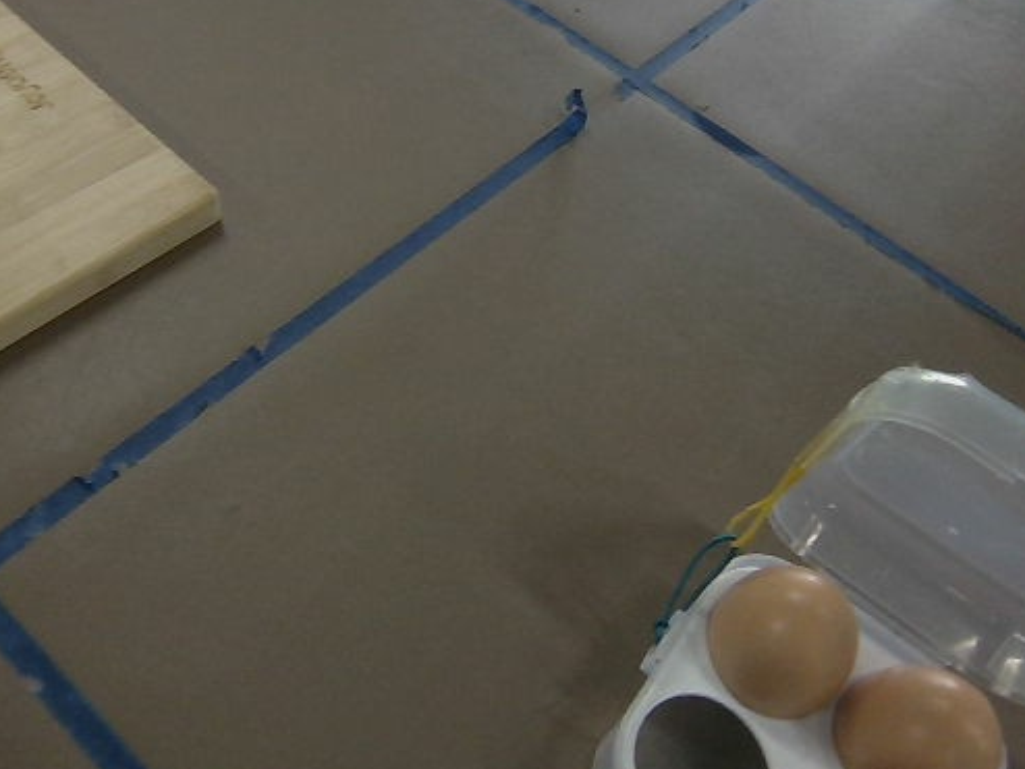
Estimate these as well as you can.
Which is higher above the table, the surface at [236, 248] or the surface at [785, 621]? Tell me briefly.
The surface at [785, 621] is higher.
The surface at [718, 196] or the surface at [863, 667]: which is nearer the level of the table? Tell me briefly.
It's the surface at [718, 196].
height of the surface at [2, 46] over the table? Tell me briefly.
It's 1.6 cm up.
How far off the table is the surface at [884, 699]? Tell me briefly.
It's 5.2 cm up.
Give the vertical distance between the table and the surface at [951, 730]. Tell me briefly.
It's 6.0 cm up.
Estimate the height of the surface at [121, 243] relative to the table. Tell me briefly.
It's 1.5 cm up.
